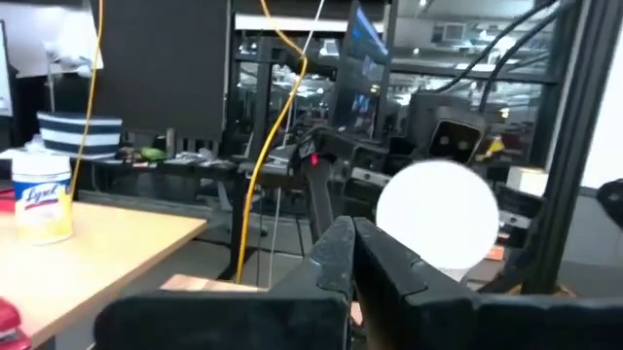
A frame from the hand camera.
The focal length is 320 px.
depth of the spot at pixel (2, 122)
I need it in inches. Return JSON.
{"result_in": 100.9}

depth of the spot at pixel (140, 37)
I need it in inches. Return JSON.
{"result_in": 107.6}

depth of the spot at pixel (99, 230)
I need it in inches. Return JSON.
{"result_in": 33.3}

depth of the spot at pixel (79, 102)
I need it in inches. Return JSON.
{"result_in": 111.2}

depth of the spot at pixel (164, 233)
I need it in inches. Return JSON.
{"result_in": 34.8}

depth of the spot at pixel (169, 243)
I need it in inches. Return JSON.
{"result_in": 32.6}

